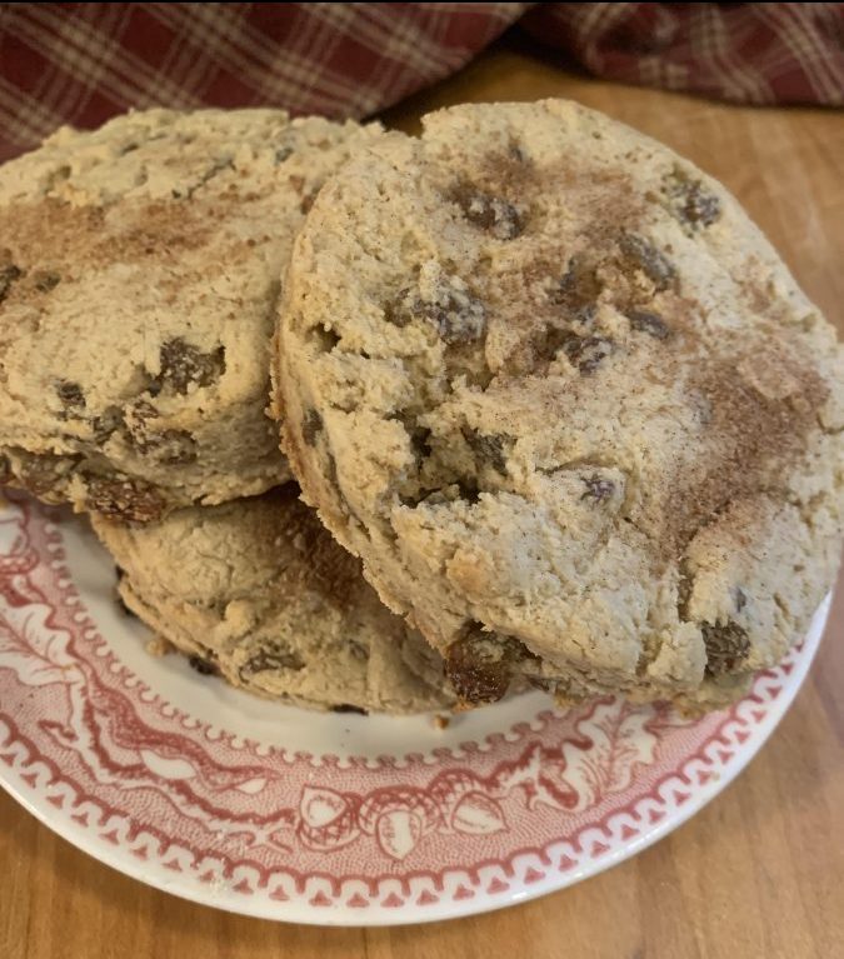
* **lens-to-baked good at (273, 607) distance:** 0.225m
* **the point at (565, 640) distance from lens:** 0.190m
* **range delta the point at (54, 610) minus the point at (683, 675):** 0.037m
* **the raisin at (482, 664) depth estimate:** 0.196m
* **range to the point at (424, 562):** 0.189m
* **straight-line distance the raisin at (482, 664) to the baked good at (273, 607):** 0.043m
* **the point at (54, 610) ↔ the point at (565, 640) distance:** 0.089m
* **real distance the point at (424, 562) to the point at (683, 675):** 0.039m
